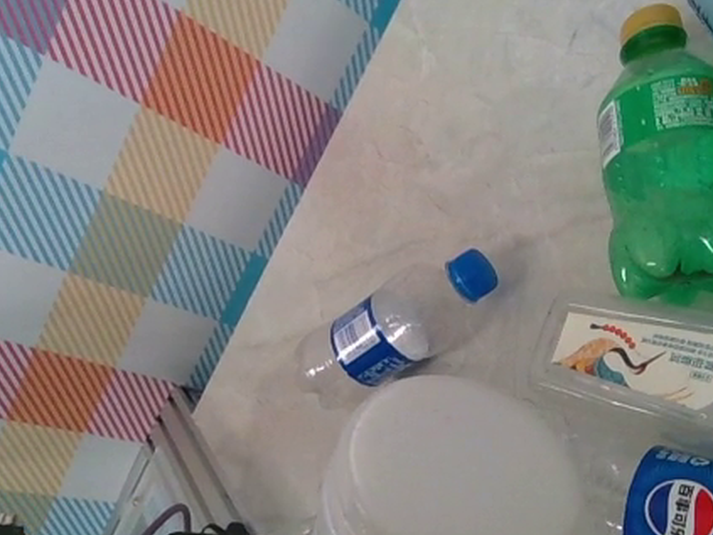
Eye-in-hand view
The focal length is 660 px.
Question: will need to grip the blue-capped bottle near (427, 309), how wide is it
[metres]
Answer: Roughly 0.056 meters.

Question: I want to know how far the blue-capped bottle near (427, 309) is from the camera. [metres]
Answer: Roughly 0.434 meters.

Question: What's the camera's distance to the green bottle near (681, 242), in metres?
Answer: Approximately 0.292 meters.

